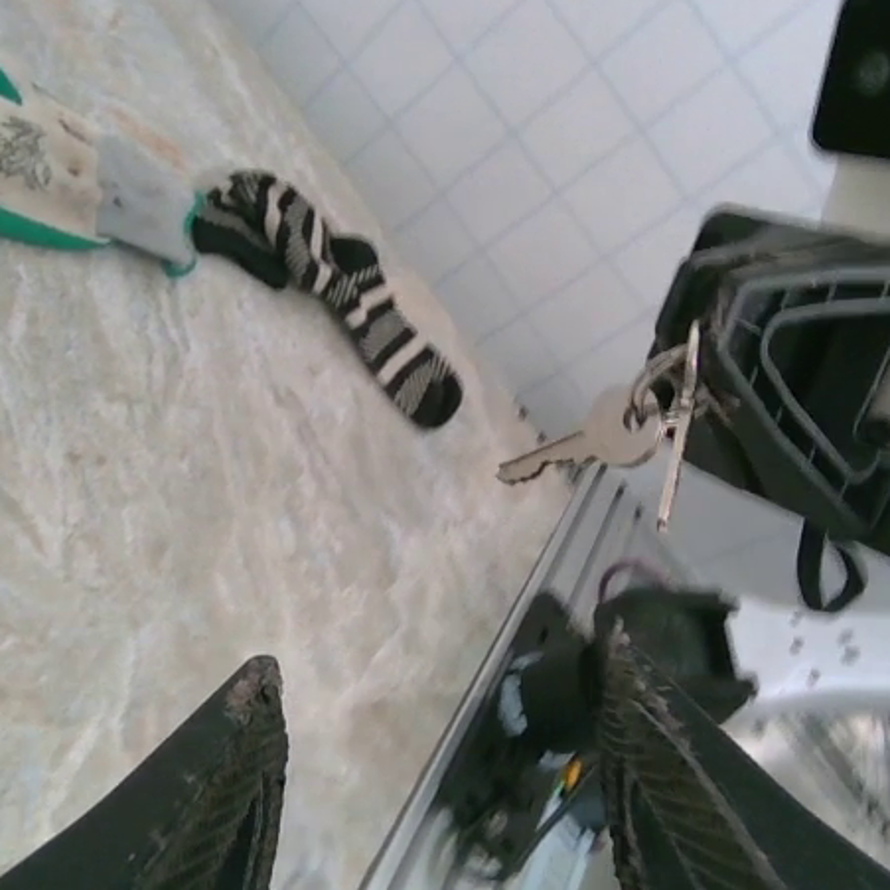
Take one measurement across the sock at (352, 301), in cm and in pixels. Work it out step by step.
True size ≈ 22.6 cm
Edges: (215, 191), (460, 387)
Apparent size = sqrt((460 - 215)^2 + (387 - 191)^2) = 314 px
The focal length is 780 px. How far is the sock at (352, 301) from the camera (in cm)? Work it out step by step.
Depth = focal length * true size / apparent size = 780 * 22.6 / 314 = 56.1 cm
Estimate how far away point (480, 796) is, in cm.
44.9
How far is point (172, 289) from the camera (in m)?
0.463
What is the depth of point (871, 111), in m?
0.187
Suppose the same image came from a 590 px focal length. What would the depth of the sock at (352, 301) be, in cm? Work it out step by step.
Depth = focal length * true size / apparent size = 590 * 22.6 / 314 = 42.5 cm
